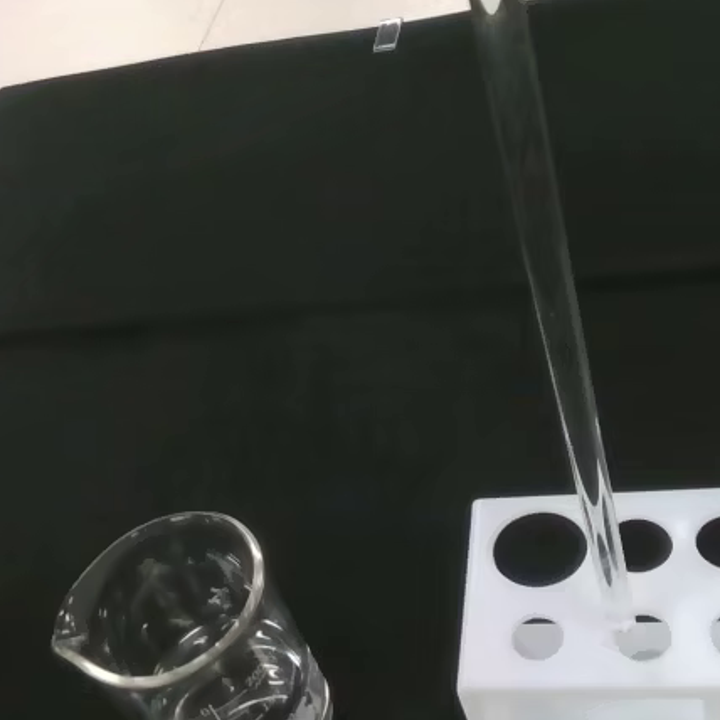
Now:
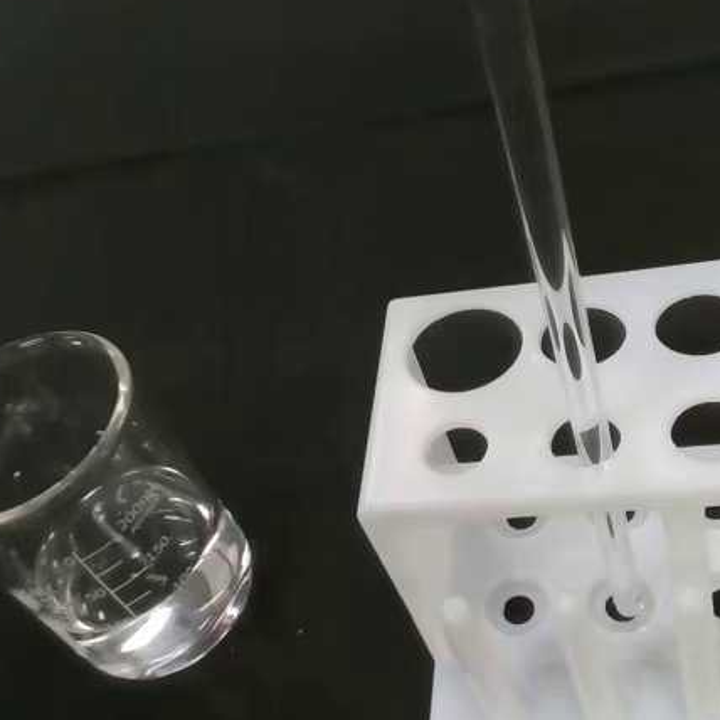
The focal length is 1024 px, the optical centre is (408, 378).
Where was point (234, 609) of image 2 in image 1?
out of view
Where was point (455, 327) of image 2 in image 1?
[527, 524]
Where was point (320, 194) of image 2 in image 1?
[380, 363]
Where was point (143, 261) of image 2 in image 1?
[222, 415]
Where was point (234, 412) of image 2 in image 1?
[310, 564]
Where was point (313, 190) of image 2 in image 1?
[374, 359]
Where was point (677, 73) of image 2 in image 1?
[692, 275]
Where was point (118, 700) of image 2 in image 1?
out of view
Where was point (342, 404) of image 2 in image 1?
[406, 562]
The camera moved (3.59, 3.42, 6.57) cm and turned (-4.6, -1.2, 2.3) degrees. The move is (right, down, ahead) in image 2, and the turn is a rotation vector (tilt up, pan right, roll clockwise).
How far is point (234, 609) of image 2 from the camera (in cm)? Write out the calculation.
In image 1: out of view, so can't triangulate
Depth by eye ≈ 33.4 cm
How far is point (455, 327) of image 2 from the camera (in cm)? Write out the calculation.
In image 1: (527, 524)
Lens distortion: small
Without the rotation = (527, 524) rotated by (4.6, 1.2, -2.3) degrees = (552, 436)
Disparity in y = 436 - 327 = 109 px
Pixels from centre = 436 - 378 = 58 px
Depth = (focal length × move down - pixels from centre × move ahead) / disparity = (1024 × 3.42 - 58 × 6.57) / 109 = (3502.08 - 381.06) / 109 = 3121.02 / 109 = 28.6 cm
